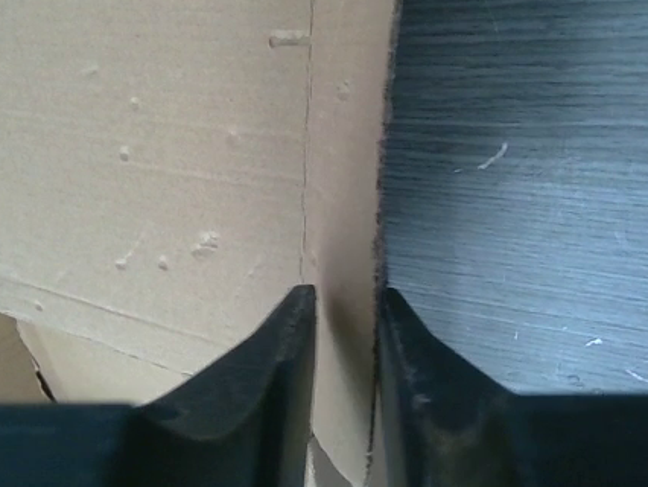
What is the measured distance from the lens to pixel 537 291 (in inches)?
7.65

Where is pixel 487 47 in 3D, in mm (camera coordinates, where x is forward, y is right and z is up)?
(159, 45, 53)

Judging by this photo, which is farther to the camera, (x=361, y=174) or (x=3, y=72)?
(x=3, y=72)

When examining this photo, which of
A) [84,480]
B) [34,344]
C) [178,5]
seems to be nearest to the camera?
[84,480]

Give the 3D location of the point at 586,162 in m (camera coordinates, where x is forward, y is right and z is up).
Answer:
(0.163, 0.074, 0.023)

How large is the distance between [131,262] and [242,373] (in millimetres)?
132

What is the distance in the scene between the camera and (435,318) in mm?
221

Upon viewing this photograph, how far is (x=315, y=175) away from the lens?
0.17m

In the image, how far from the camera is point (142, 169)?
19.7 centimetres

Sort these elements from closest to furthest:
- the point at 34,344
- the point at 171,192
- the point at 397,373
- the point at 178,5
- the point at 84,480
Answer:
the point at 84,480, the point at 397,373, the point at 178,5, the point at 171,192, the point at 34,344

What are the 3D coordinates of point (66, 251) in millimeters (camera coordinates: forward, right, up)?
(224, -95, -3)

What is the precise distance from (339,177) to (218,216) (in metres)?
0.05

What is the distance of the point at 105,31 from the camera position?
188 mm

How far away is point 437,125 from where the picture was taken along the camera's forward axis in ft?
0.58

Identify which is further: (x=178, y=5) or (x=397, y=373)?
(x=178, y=5)

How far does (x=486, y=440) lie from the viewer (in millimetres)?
37

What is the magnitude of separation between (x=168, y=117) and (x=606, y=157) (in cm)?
13.0

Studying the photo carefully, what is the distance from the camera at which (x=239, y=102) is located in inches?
6.85

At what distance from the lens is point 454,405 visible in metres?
0.07

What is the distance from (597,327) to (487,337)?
0.04 metres

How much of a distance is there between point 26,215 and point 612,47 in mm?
205

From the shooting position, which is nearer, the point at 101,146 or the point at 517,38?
the point at 517,38

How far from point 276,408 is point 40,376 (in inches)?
14.17
